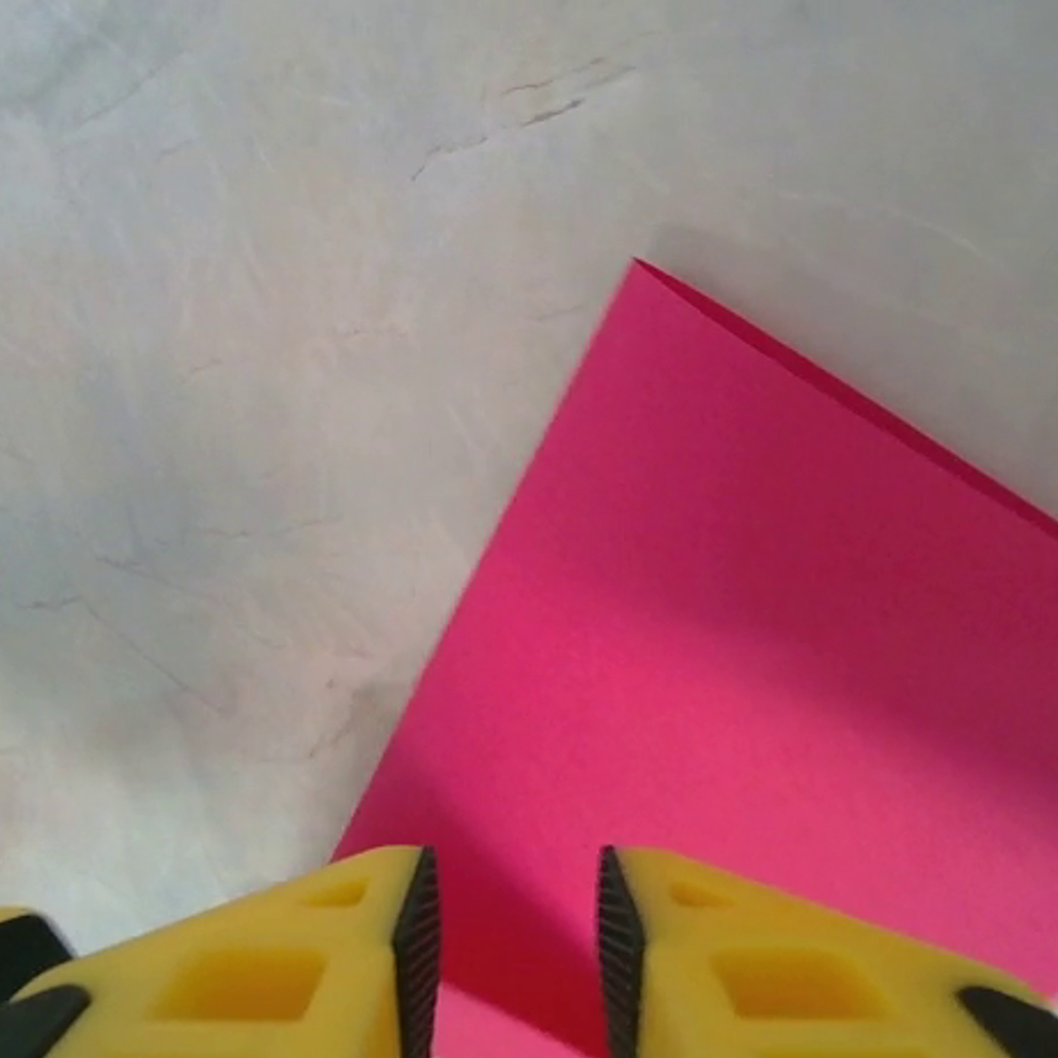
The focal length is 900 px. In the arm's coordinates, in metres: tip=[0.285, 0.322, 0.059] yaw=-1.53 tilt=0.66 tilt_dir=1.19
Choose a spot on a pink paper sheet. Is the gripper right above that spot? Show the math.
Pink paper sheet: at (758, 636)
Going straight down, the gripper lands at: (698, 745)
Error right in the picture: about 0.009 m
Error up in the picture: about 0.018 m
Picture right, in the arm's axes = (cos(yaw), sin(yaw)) = (cos(-1.53), sin(-1.53)) = (0.041, -0.999)
Picture up, in the arm's axes = (-sin(yaw), cos(yaw)) = (0.999, 0.041)
Move = error right * picture right + error up * picture up = 0.009 * (0.041, -0.999) + 0.018 * (0.999, 0.041) = (0.018, -0.008) m
Target = tip + move = (0.285, 0.322) + (0.018, -0.008) = (0.303, 0.314) m
Distance to move = sqrt(0.018^2 + (-0.008)^2) = 0.01970 m
Lined up (within 0.02 m)? 0.01970 < 0.02, so yes
